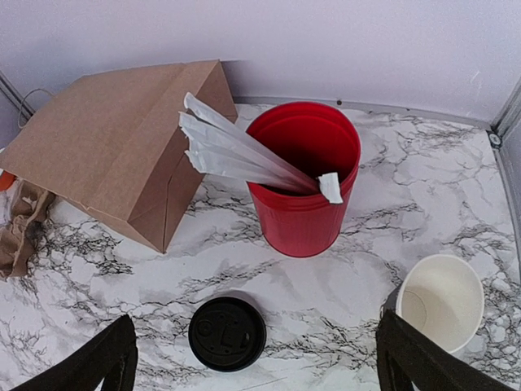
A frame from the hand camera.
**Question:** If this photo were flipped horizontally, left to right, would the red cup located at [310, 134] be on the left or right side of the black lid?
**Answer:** Left

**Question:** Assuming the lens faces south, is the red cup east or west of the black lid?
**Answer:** West

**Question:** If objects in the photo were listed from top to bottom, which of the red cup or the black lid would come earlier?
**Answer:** The red cup

